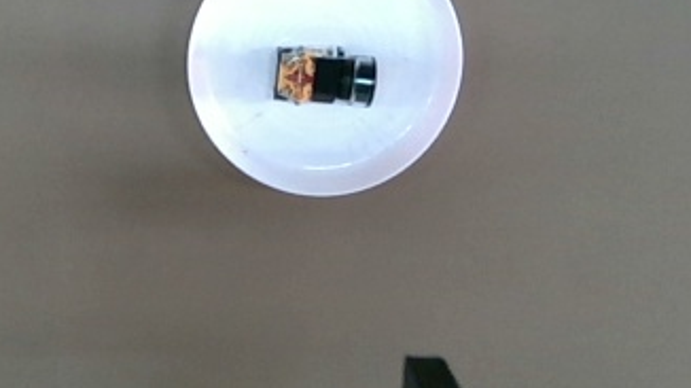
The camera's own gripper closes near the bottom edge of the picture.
Prompt: Determine how far the end effector tips are from the switch seen at 325,77. (Unit: inches)
Response: 15.3

Prompt: Determine how far the end effector tips are from the plate seen at 240,22. (Unit: inches)
Response: 16.1

